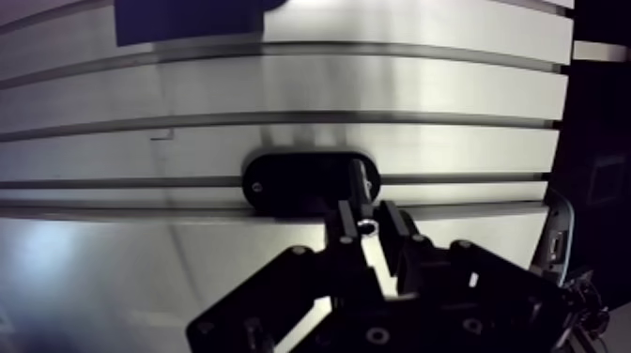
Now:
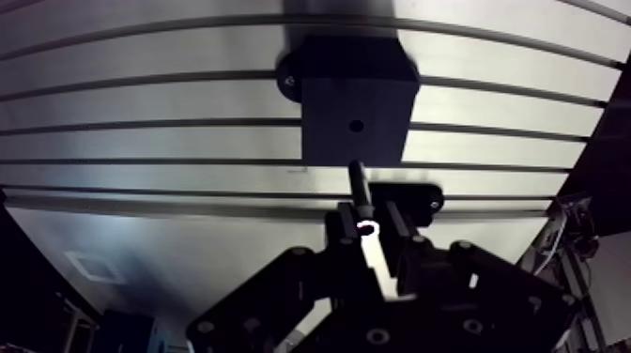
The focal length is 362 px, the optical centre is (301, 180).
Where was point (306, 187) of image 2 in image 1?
[174, 166]
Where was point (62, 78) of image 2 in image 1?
out of view
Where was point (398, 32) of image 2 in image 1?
out of view
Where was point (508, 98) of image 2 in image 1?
out of view
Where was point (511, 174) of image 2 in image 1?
[474, 130]
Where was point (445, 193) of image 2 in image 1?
[382, 169]
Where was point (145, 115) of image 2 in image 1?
[11, 71]
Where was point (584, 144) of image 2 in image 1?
[565, 76]
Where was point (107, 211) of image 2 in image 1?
out of view
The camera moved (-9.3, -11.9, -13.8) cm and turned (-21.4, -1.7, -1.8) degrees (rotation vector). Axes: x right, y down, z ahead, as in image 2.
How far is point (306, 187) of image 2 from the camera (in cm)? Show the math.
Same point in image 1: (174, 166)
Lens distortion: small
Corrected for the turn = (174, 166) rotated by (21.4, 1.7, 1.8) degrees = (178, 18)
Disparity in y = 18 - 187 = -169 px
Pixels from centre = 18 - 180 = -162 px
Depth = (focal length * move down - pixels from centre * move ahead) / disparity = (362 * (-11.9) - (-162) * (-13.8)) / (-169) = (-4307.8 - 2235.6) / (-169) = -6543.4 / (-169) = 38.7 cm
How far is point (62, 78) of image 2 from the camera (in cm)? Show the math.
Same point in image 1: out of view, so can't triangulate
Depth by eye ~ 28.6 cm
